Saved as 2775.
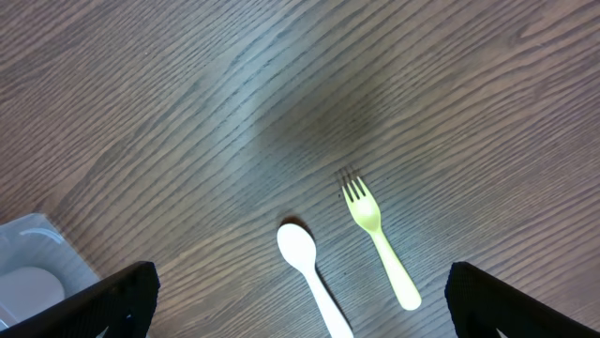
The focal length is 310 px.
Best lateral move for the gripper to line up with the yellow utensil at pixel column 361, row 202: right.
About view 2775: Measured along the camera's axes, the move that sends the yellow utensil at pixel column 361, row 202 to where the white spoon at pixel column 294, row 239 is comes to 0.061 m to the left, 0.037 m down and 0.011 m forward.
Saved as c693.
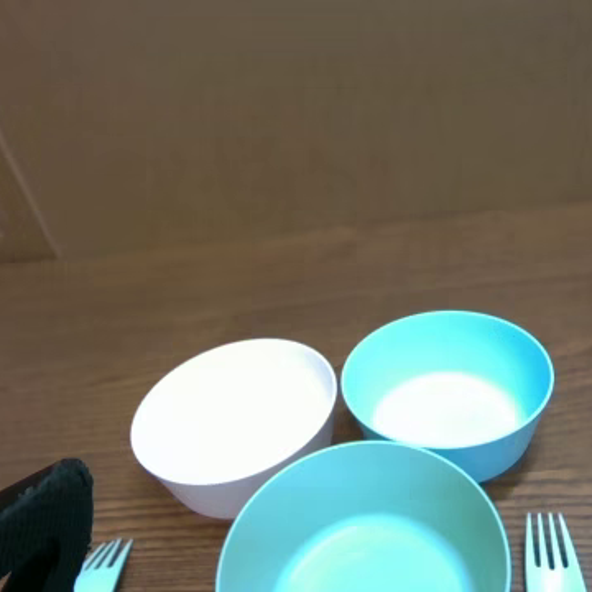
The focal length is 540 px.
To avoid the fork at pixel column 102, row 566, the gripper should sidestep right.
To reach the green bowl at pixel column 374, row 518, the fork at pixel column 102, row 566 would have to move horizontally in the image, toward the right.
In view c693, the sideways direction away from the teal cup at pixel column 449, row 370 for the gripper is left.
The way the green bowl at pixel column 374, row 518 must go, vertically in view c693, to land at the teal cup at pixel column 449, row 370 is up.
